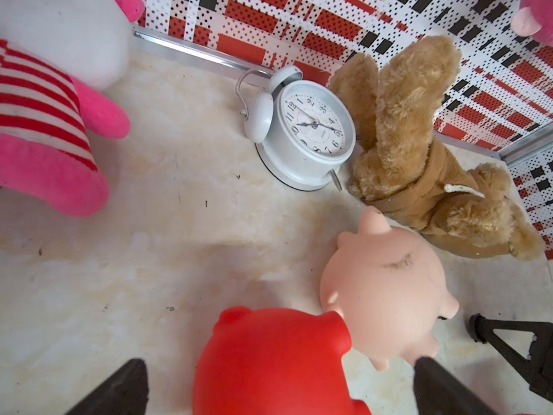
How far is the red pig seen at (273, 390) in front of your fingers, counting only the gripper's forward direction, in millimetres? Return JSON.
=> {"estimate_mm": 31}
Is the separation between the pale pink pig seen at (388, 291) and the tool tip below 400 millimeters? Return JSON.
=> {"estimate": true}
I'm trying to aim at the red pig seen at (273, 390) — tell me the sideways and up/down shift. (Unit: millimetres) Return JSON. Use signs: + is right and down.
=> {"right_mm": -3, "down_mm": 57}
